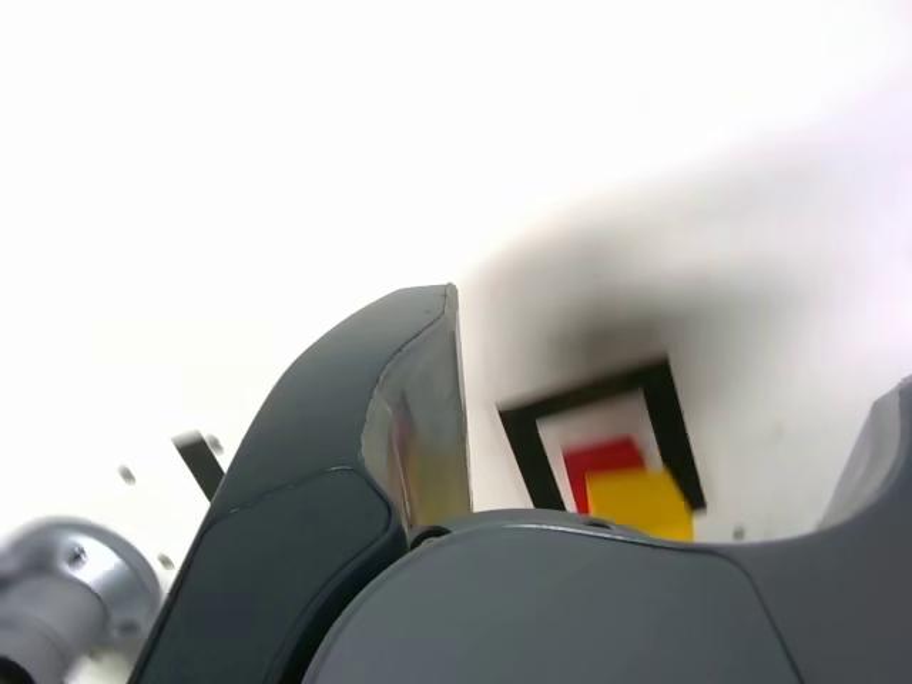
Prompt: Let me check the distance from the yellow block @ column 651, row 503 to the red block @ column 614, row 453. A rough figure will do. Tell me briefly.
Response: It comes to 2 inches.

